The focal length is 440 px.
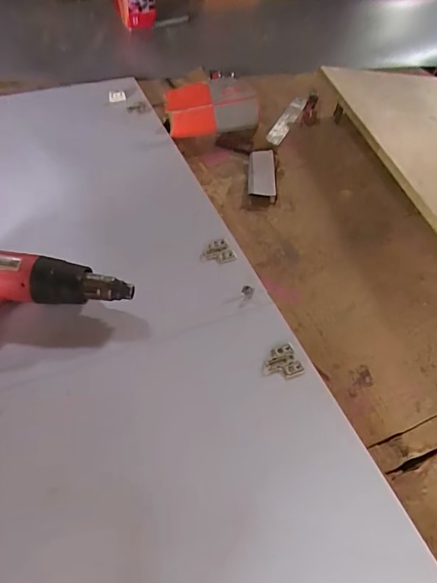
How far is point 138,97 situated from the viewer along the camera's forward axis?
109.6cm

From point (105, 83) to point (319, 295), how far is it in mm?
840

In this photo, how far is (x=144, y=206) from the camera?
0.850 metres

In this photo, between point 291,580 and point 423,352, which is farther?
point 423,352

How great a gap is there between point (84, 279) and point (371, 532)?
0.482 metres

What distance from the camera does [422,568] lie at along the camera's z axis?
46.8 centimetres

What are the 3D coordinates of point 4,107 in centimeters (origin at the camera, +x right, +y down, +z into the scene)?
(-50.3, -43.3, 103.7)

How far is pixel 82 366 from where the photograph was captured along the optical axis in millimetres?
596

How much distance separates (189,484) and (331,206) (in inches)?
23.72

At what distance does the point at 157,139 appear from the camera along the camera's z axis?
972 mm

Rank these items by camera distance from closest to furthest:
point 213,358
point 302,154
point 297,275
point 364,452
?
1. point 364,452
2. point 213,358
3. point 297,275
4. point 302,154

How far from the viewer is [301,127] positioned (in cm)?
110.3

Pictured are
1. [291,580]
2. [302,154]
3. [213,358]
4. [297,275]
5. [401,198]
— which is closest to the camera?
[291,580]

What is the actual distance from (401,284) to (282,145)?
0.454m

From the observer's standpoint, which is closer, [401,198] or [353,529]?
[353,529]

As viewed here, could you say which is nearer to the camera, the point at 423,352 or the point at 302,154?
the point at 423,352

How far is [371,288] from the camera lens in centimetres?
74.5

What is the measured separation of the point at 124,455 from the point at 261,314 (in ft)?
0.898

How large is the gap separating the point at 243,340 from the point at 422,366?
0.270 metres

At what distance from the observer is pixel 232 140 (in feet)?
3.321

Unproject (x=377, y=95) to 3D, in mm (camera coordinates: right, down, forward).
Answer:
(400, -492, 1106)

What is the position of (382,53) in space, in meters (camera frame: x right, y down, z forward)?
(0.752, -1.097, 2.025)

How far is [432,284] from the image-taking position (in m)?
0.762
